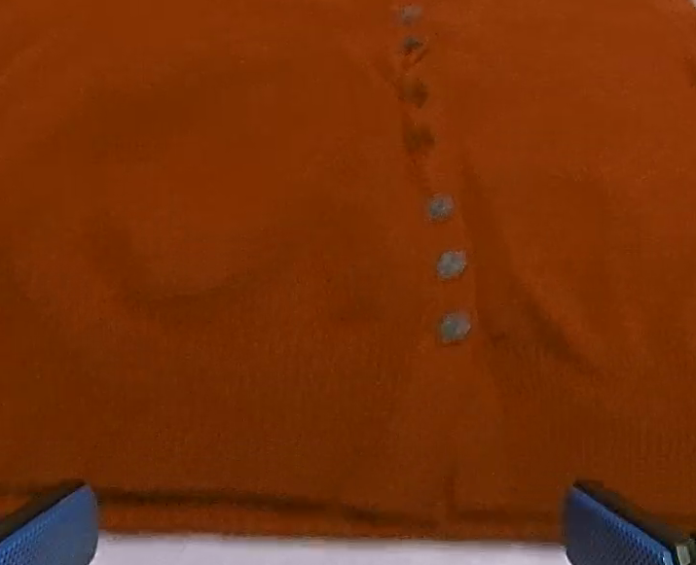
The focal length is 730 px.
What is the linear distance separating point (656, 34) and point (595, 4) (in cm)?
4.7

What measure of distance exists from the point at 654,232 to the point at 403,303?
0.466ft

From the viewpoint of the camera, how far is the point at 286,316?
0.833 ft

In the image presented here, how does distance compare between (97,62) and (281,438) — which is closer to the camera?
(281,438)

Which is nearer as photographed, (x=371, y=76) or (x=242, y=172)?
(x=242, y=172)

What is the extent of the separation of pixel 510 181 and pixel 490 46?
0.347ft

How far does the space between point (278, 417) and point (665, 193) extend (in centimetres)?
23.2

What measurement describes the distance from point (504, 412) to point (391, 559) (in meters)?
0.07

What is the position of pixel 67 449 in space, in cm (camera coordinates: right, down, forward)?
(-8.8, 5.2, 21.3)

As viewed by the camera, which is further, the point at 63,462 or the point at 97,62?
the point at 97,62

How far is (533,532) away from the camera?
245 millimetres

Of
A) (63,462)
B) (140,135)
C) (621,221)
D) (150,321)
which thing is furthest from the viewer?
(621,221)

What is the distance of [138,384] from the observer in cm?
22.9

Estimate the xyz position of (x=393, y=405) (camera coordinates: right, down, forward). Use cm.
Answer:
(1.6, 4.2, 24.8)

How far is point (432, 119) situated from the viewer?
1.086 ft

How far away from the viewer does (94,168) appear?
0.27 m

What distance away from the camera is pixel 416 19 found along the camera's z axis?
379 mm

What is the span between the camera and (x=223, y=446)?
8.97 inches

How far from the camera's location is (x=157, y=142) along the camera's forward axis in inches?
11.15

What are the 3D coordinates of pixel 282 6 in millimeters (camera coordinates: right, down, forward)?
(-33, -143, 357)

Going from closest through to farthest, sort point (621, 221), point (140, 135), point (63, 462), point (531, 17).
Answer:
1. point (63, 462)
2. point (140, 135)
3. point (621, 221)
4. point (531, 17)

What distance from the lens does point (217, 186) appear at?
0.909 ft

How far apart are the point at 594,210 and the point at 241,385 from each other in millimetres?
185
